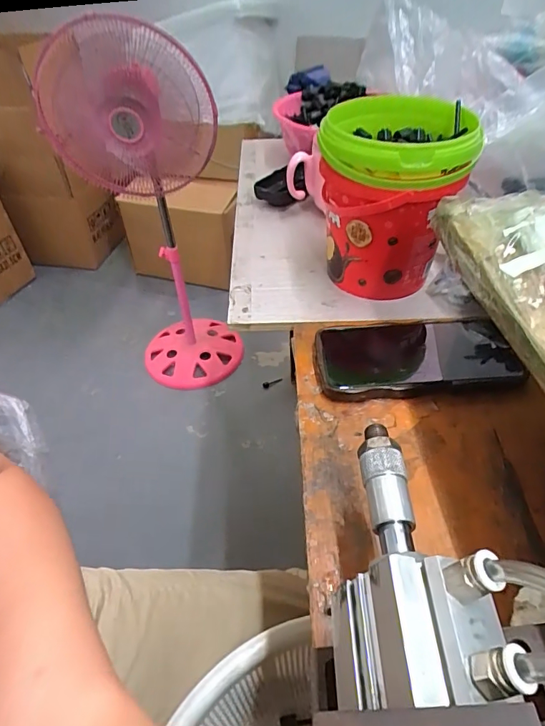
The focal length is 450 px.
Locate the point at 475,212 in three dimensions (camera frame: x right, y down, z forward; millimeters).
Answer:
(136, -101, 303)

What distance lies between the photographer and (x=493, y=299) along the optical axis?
25.6 centimetres

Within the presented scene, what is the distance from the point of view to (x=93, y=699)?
168mm

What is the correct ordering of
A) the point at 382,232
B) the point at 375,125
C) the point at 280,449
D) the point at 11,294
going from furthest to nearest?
the point at 11,294 → the point at 280,449 → the point at 375,125 → the point at 382,232

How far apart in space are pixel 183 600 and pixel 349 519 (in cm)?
22.7

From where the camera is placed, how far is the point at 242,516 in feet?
3.902

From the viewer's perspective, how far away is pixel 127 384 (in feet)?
4.505

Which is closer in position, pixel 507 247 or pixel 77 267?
pixel 507 247

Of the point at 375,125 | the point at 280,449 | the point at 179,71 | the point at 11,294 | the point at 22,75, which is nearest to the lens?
the point at 375,125

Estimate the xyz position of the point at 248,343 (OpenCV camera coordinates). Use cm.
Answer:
(-7.7, -6.3, 145.0)

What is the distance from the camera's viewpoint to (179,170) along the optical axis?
102.1 centimetres

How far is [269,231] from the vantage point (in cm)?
56.1

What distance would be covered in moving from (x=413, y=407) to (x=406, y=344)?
0.517 ft

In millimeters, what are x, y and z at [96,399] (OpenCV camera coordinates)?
(-531, 111, 1369)

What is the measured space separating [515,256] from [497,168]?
0.819ft

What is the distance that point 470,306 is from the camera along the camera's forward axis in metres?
0.434

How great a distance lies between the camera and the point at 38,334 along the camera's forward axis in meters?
1.598

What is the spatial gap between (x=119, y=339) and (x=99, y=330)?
0.116 meters

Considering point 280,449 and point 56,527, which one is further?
point 280,449

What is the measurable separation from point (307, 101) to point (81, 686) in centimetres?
71.1

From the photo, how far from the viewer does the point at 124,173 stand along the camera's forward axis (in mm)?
990

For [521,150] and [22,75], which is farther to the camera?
[22,75]

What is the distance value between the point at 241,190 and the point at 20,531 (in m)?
0.508
